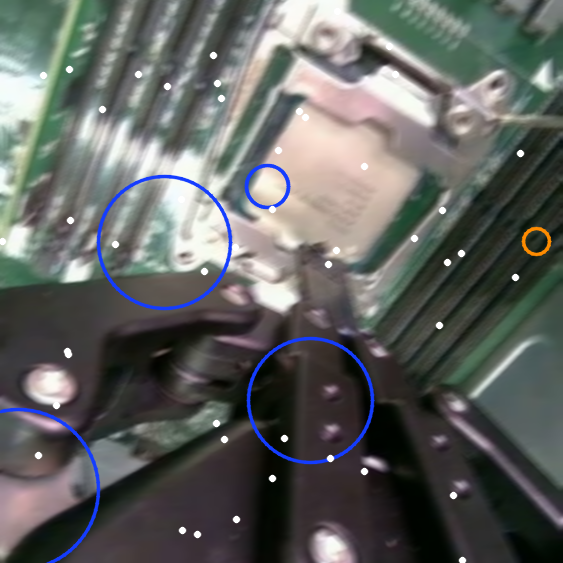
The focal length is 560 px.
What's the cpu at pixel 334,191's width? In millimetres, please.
43
